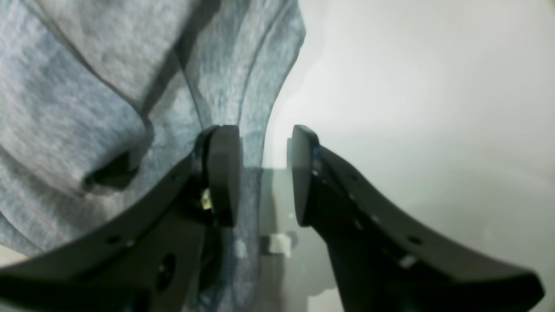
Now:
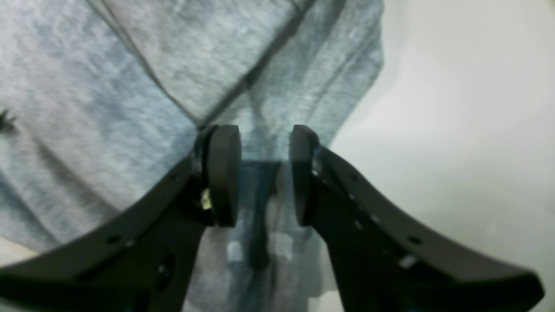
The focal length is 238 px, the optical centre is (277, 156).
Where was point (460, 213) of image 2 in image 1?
[404, 173]
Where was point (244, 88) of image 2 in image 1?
[178, 67]
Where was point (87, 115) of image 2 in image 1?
[20, 102]
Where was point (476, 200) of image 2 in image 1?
[418, 159]
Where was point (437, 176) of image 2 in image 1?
[376, 139]
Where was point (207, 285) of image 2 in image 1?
hidden
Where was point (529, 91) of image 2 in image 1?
[453, 48]
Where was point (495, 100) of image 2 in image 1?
[422, 60]
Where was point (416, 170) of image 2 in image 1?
[356, 135]
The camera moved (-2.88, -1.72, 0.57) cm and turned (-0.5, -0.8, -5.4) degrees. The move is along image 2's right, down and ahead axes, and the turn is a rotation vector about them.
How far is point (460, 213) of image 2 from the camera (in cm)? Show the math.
Match in image 1: (404, 173)
Lens distortion: small
Corrected for the turn = (404, 173) rotated by (0.5, 0.8, 5.4) degrees = (406, 183)
Shift in x = 406 - 460 = -54 px
Pixels from centre = 406 - 277 = 129 px
Depth = (focal length * move right - pixels from centre * move ahead) / shift = (238 * (-2.88) - 129 * 0.57) / (-54) = (-685.44 - 73.53) / (-54) = -758.97 / (-54) = 14.1 cm
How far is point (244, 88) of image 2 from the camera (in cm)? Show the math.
Match in image 1: (178, 67)
Lens distortion: small
Corrected for the turn = (178, 67) rotated by (0.5, 0.8, 5.4) degrees = (190, 56)
Shift in x = 190 - 244 = -54 px
Pixels from centre = 190 - 277 = -87 px
Depth = (focal length * move right - pixels from centre * move ahead) / shift = (238 * (-2.88) - (-87) * 0.57) / (-54) = (-685.44 - (-49.59)) / (-54) = -635.85 / (-54) = 11.8 cm
